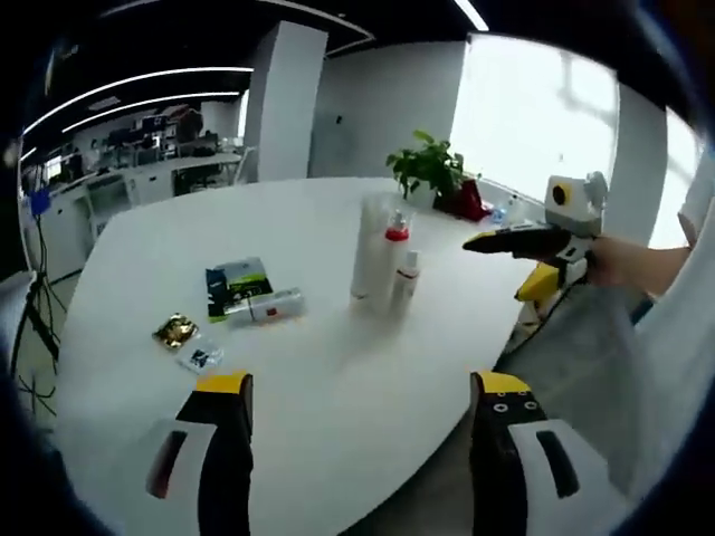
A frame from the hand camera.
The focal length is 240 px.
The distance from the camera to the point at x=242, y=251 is 19 in.
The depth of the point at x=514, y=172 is 74 in.
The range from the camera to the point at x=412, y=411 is 9 in.
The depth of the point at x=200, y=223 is 23 in.
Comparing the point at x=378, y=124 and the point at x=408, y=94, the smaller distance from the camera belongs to the point at x=408, y=94.
